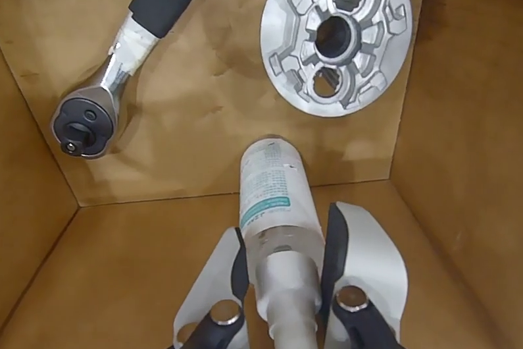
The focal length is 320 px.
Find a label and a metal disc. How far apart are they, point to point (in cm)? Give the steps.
Label: at (273, 182), depth ≈ 15.2 cm
Metal disc: at (338, 13), depth ≈ 11.2 cm
Gap across the image ≈ 6.4 cm
Depth gap = 15.2 - 11.2 = 4.0 cm
Total distance = √(gap across the image² + depth gap²) = √(6.4² + 4.0²) = 7.5 cm
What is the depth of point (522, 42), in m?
0.103
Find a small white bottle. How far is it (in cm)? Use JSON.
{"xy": [279, 223], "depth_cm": 12.3}
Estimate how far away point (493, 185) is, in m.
0.124
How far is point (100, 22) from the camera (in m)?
0.149
